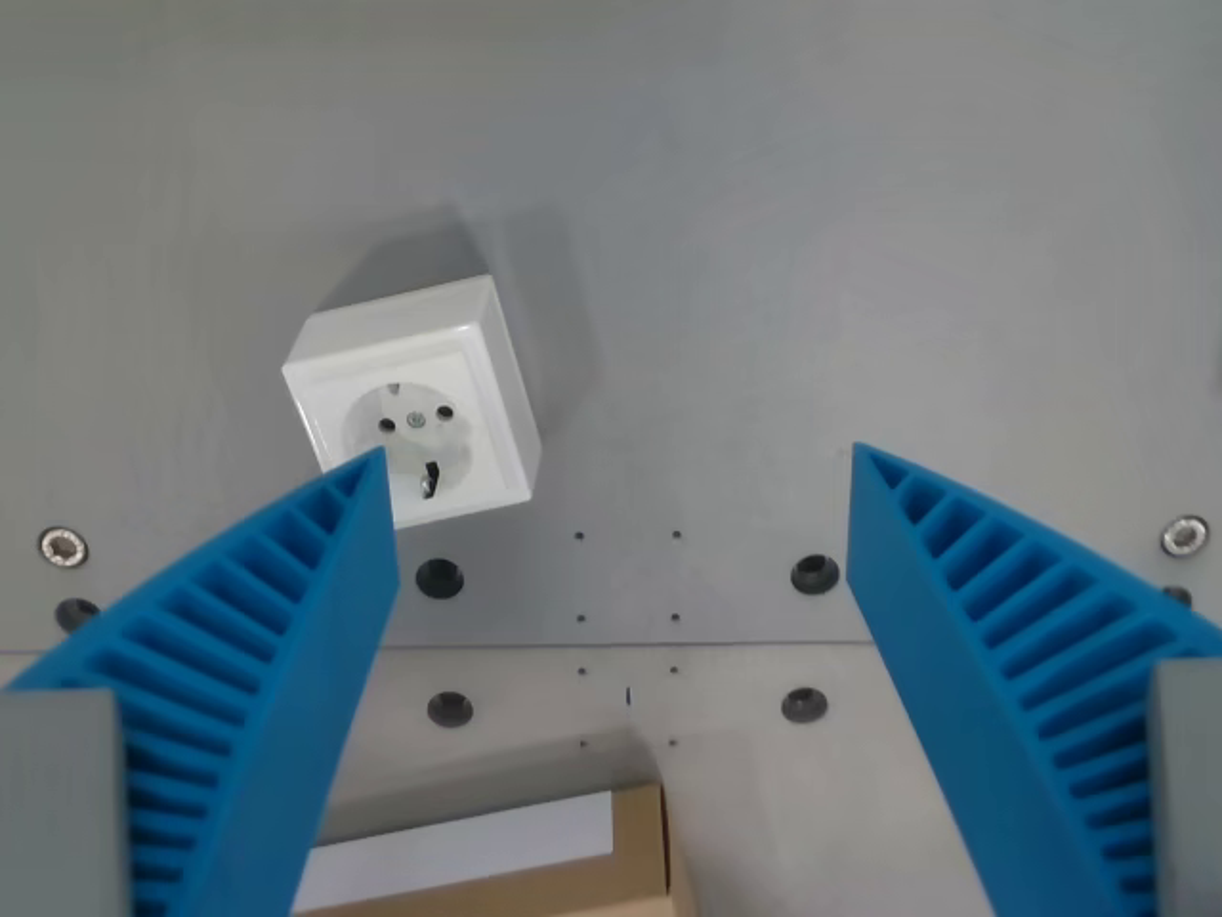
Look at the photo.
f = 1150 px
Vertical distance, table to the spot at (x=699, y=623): 0.0 centimetres
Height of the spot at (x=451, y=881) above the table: 3.8 centimetres
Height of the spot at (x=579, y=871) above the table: 4.6 centimetres
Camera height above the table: 36.6 centimetres
